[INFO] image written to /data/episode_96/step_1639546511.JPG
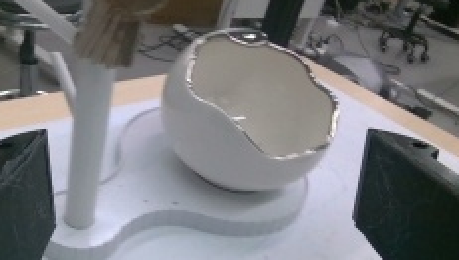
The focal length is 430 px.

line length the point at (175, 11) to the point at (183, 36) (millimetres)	207
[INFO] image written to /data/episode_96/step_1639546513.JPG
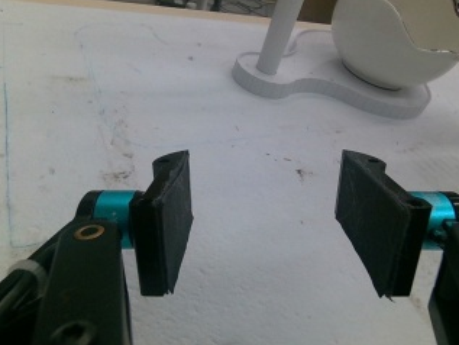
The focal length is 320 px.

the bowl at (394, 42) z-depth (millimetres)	275
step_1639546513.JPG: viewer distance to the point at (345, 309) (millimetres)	157
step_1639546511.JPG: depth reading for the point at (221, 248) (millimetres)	305
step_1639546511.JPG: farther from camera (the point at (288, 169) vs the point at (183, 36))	point at (183, 36)
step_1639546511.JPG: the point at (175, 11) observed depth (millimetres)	2649
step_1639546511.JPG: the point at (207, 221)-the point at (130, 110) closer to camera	point at (207, 221)
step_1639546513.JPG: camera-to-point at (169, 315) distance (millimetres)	135
